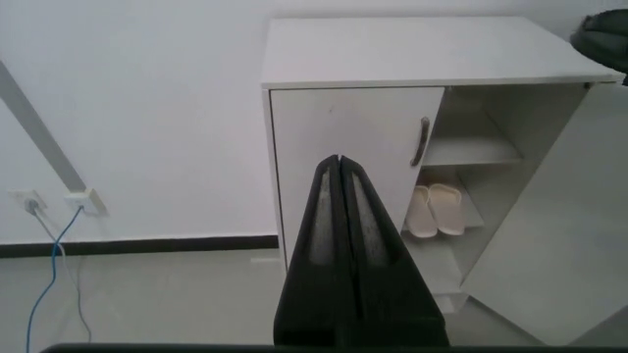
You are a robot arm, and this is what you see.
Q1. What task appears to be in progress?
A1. Apparently storing or retrieving footwear.

Q2. Guess how far the shelf located at (x=471, y=151) is from the lens.
A2. 65.6 centimetres.

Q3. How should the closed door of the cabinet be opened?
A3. It should be grasped by its dark handle and pulled outward gently.

Q4. Judging by depth only, is the white slippers located at (x=436, y=210) nearer to the viewer than point (x=389, y=160)? (yes/no)
A4. No.

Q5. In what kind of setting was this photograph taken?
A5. It was taken indoors, in a room with a white wall and a smooth, light grey floor.

